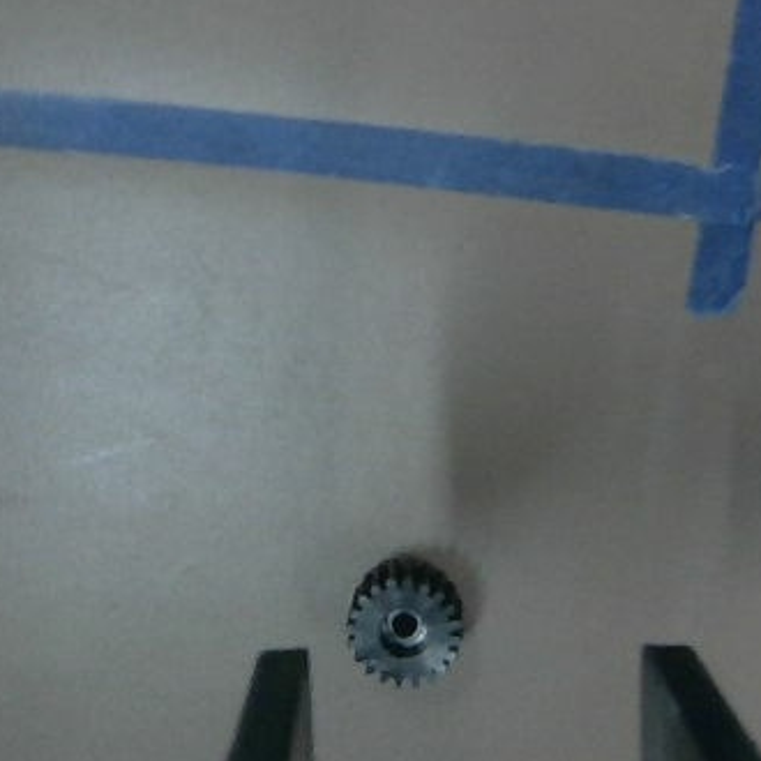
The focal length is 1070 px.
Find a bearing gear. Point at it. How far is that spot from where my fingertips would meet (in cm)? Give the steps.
Where the fingertips would meet: at (473, 709), depth ~ 16.0 cm
Bearing gear: at (407, 623), depth ~ 20.3 cm
Ahead = object depth - fingertip depth = 20.3 - 16.0 = 4.3 cm
Right of the fingertips ~ -0.9 cm
Down from the fingertips ~ -0.1 cm
Distance = sqrt(ahead**2 + right**2 + down**2) = sqrt(4.3**2 + (-0.9)**2 + (-0.1)**2) = 4.4 cm
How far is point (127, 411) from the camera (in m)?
0.207
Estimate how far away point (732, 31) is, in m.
0.184
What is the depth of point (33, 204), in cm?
20.1
